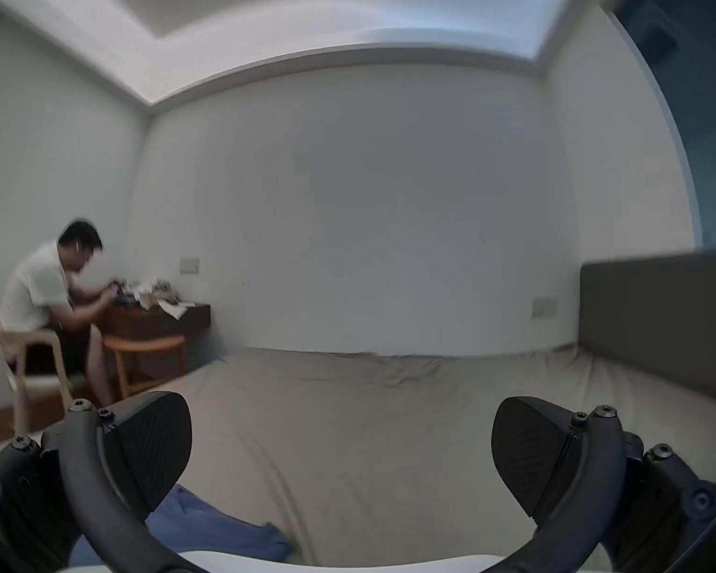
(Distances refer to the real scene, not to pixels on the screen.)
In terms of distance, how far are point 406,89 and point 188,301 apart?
1.995 meters

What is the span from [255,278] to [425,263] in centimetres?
97.0

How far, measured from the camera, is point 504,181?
1.302 metres

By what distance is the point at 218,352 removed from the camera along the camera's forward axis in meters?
1.545

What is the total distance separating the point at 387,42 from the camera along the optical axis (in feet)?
3.955

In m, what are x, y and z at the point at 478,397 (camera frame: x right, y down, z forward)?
(0.433, 0.406, 0.856)

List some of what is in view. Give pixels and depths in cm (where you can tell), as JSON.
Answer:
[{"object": "person", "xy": [40, 286]}, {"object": "bench", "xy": [160, 326], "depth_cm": 110.9}, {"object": "short-sleeved shirt", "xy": [212, 529]}]

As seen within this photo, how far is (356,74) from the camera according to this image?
137.9 centimetres

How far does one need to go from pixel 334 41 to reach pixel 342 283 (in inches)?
65.31

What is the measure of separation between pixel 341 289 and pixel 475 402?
2.884 feet

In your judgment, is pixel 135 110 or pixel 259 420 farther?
pixel 135 110

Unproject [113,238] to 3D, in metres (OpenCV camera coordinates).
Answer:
(-1.920, -0.334, 1.480)

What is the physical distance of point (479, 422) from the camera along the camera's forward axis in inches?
27.05

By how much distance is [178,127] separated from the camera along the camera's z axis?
1544 millimetres

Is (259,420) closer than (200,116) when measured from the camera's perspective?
Yes

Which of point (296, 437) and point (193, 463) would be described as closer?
point (193, 463)

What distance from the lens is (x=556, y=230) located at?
1.265 m

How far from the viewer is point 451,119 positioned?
132.5 centimetres
